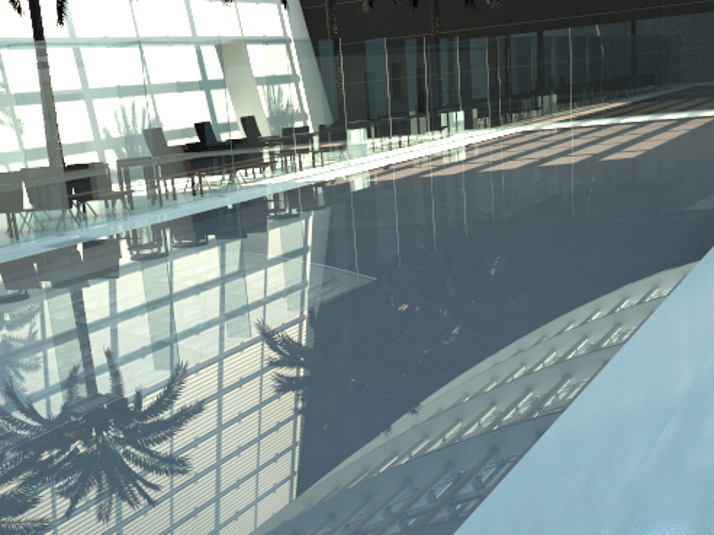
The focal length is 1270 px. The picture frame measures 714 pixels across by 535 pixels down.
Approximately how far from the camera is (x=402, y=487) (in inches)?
212

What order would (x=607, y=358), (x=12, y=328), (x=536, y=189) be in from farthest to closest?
(x=536, y=189), (x=12, y=328), (x=607, y=358)

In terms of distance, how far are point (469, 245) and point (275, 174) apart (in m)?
12.9

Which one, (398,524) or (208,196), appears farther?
(208,196)

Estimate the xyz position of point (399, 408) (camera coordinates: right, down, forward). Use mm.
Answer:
(233, 745, 6814)

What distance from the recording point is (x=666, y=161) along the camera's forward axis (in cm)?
2220

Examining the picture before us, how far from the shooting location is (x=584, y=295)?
389 inches

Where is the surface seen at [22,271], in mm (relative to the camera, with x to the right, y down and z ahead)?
(-3888, 37, 14867)

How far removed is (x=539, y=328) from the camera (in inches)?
343

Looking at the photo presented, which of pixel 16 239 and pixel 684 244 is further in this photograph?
pixel 16 239

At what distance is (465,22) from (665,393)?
36823 mm

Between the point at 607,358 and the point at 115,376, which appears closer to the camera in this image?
the point at 607,358

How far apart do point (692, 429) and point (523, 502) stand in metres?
1.13

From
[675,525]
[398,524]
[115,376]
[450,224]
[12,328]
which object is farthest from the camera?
[450,224]

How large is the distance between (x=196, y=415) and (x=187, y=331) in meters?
2.83

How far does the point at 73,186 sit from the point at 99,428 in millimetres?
12961

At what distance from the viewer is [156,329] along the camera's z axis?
1001 cm

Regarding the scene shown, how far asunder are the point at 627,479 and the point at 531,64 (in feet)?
119

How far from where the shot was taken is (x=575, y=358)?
767cm

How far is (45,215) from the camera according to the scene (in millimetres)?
18700

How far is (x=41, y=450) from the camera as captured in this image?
654 cm

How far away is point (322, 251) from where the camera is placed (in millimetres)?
14150

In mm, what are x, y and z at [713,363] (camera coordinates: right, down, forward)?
(1936, 527, 7061)
